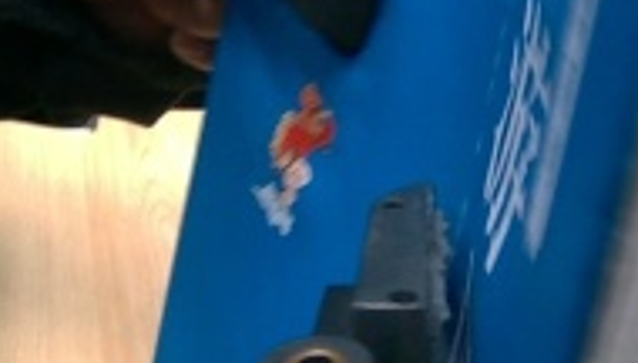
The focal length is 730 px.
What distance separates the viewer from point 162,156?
1.874 ft

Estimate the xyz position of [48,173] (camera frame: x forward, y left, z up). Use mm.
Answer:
(531, 179, 5)

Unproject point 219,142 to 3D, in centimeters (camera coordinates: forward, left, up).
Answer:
(21.7, 2.7, 1.1)

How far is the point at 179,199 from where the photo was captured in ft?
1.712

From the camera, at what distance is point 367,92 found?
14.9cm

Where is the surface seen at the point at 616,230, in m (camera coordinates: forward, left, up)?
(0.062, -0.027, -0.004)

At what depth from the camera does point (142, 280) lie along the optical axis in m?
0.443

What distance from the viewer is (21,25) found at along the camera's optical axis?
0.864 feet

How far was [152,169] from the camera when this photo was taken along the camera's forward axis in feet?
1.814

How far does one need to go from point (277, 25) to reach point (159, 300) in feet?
0.907

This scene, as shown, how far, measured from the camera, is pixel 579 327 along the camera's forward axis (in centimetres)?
6.8

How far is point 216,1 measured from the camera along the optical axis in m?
0.226

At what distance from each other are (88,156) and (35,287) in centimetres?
14.9

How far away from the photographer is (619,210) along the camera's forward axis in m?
0.061
